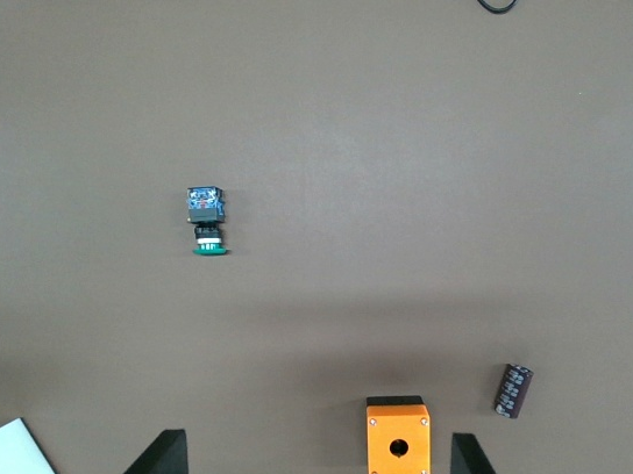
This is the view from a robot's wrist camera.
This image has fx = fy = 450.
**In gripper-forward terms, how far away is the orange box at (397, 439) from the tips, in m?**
0.343 m.

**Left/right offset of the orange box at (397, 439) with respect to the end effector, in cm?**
Right 6.5 cm.

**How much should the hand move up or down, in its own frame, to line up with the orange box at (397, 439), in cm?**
Down 16.7 cm.

